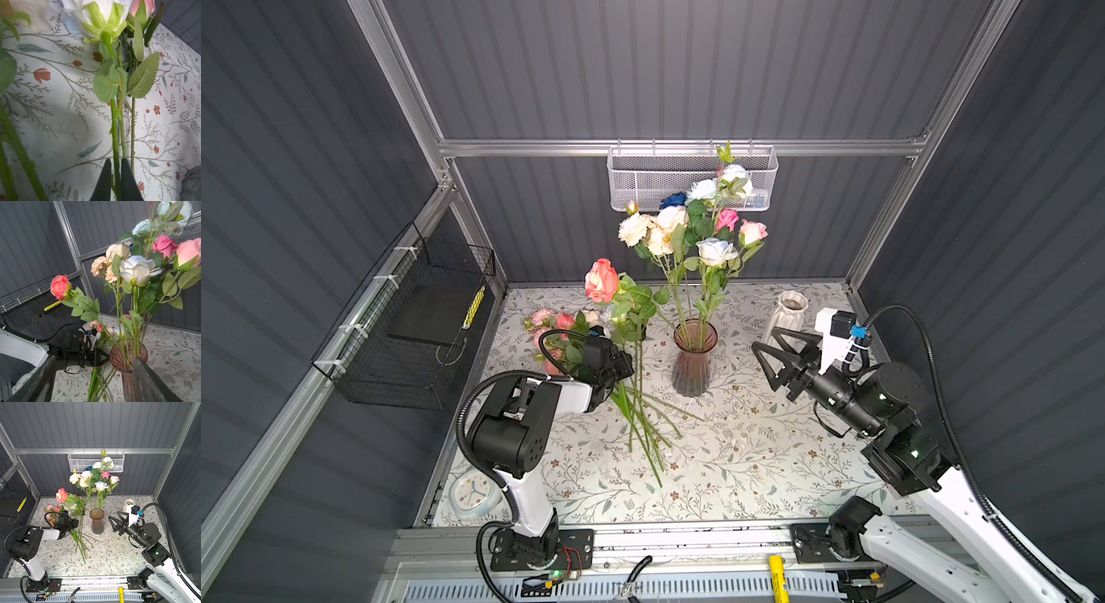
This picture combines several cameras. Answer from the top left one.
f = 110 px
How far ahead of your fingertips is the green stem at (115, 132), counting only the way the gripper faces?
2.0 cm

